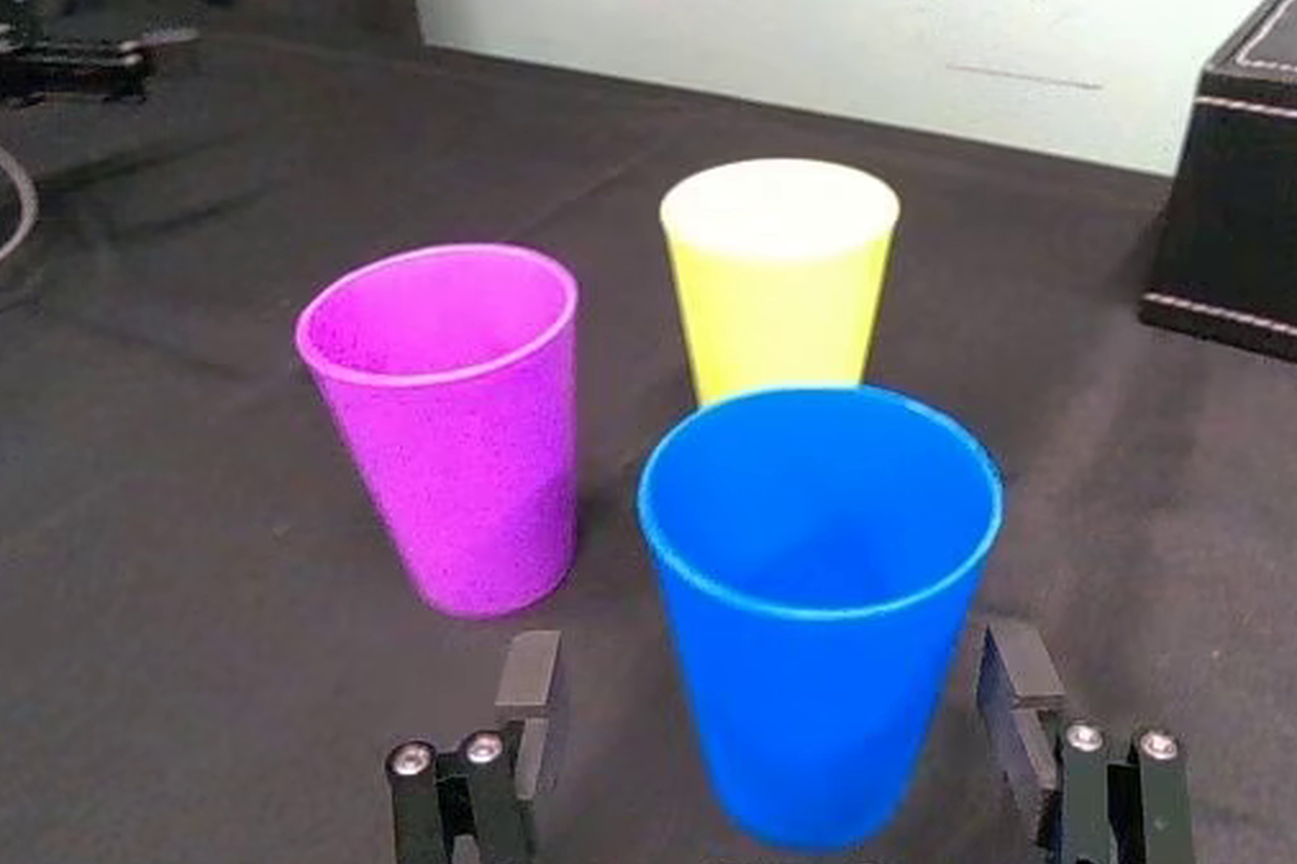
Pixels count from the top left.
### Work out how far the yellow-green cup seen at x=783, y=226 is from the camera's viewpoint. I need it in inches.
About 11.7 in from the camera.

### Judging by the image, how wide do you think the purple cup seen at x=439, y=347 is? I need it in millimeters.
Close to 53 mm.

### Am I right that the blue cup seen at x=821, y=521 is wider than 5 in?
no

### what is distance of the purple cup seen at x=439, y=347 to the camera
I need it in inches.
Roughly 10.7 in from the viewpoint.

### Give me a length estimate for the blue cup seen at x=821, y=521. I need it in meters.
Roughly 0.089 m at its longest.

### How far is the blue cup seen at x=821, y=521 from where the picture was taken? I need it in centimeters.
Roughly 22.1 cm from the viewpoint.

